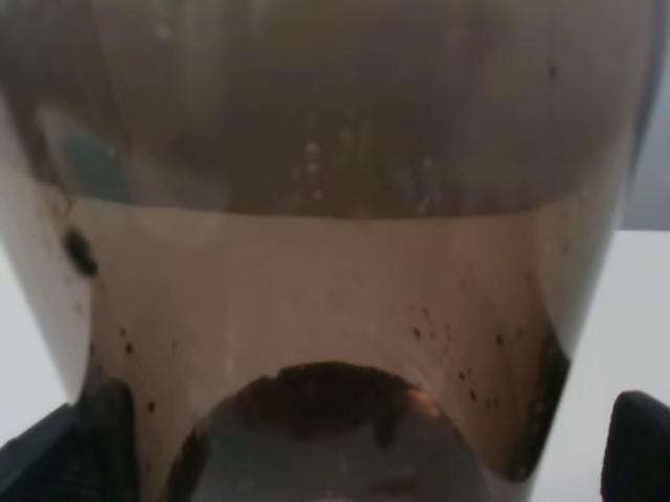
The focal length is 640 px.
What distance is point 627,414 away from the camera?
0.109 m

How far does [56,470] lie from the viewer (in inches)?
3.87

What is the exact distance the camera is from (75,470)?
0.104 meters

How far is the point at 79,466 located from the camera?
10.5 centimetres

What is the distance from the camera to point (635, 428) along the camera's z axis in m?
0.105

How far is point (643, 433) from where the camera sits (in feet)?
0.338

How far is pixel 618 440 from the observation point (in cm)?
11.2

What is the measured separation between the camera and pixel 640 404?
110 mm
